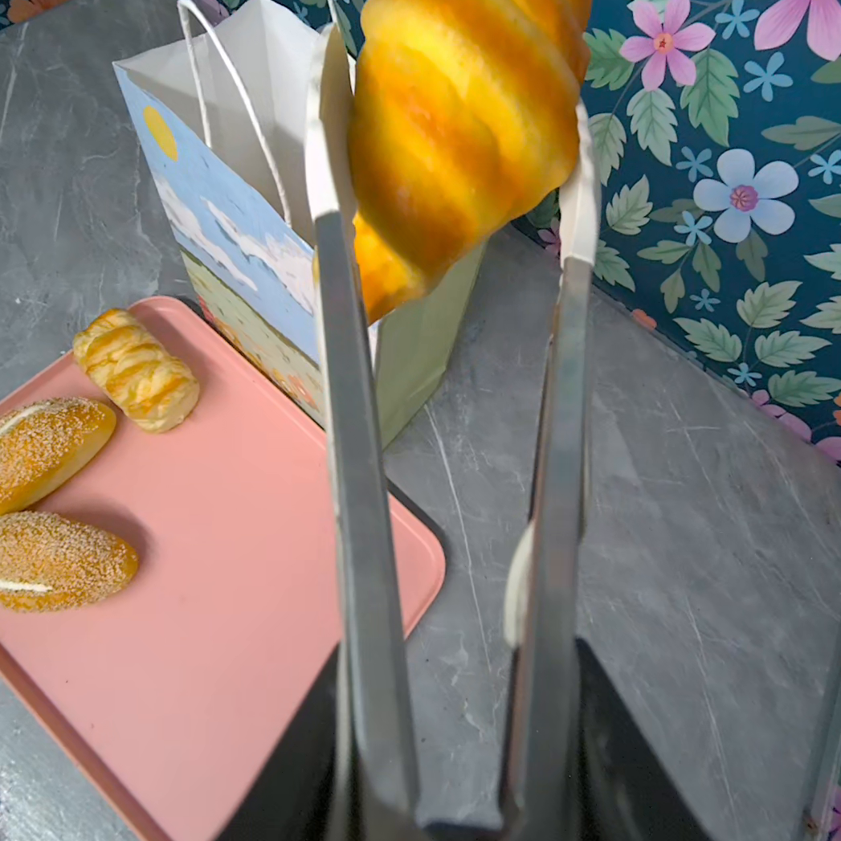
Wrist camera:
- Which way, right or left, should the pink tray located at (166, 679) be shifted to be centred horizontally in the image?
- Right.
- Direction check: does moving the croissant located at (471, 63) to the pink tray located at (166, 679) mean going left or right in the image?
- Left.
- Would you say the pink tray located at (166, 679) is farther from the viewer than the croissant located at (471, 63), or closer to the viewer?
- Farther.
